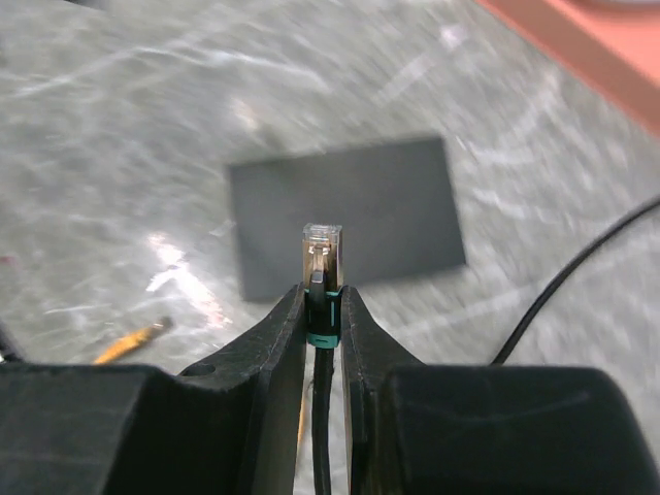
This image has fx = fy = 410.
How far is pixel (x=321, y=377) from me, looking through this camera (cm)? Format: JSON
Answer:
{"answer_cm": 14.5}
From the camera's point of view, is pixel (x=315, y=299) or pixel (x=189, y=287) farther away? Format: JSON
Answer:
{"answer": "pixel (x=189, y=287)"}
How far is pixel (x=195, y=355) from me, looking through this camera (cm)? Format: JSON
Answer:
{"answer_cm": 30.1}
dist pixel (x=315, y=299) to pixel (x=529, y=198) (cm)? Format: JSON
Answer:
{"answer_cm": 24.2}
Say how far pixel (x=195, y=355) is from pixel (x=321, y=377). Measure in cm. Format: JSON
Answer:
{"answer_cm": 18.8}
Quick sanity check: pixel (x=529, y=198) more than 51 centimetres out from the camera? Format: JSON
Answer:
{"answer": false}
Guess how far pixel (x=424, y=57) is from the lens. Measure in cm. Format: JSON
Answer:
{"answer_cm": 32.7}
